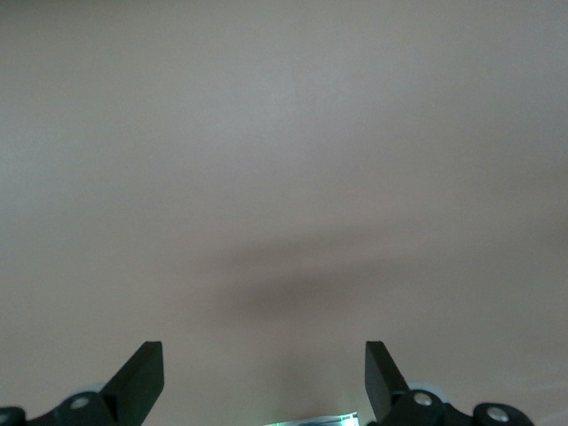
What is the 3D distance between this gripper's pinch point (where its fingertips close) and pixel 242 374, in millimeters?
565

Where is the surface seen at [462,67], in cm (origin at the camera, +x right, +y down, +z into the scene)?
(28.9, -24.5, 56.0)

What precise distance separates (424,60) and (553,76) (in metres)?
0.213

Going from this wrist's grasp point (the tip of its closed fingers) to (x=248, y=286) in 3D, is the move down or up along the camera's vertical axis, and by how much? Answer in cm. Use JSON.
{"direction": "down", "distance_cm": 6.6}

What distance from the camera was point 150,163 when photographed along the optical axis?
598 millimetres

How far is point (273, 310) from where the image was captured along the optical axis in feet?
2.107

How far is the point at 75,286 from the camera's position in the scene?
0.641 meters

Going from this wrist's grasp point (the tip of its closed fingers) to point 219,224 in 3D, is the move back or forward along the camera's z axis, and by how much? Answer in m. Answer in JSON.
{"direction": "forward", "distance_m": 0.451}

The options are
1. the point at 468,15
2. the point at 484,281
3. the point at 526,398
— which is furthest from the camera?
the point at 526,398

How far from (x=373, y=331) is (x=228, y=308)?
275mm

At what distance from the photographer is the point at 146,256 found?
62.8 cm

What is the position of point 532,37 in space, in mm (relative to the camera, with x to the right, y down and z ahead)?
(395, -289, 550)

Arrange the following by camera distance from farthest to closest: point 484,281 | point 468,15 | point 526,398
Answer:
point 526,398
point 484,281
point 468,15

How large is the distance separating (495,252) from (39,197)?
2.710ft

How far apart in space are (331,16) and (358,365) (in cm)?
62.2

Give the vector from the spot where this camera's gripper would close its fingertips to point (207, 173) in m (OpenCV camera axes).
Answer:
(-0.128, -0.138, 0.435)

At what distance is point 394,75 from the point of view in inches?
22.22

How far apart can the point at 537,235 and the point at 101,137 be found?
786 mm

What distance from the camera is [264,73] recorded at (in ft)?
1.862

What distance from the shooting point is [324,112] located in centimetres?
57.7

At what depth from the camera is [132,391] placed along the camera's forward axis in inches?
4.79

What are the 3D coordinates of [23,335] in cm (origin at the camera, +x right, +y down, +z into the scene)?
(-51.0, 23.1, 66.1)

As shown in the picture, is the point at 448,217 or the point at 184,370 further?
the point at 184,370

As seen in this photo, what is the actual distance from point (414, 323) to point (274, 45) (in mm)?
551

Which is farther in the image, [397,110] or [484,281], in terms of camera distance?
[484,281]

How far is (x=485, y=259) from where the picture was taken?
0.617 meters
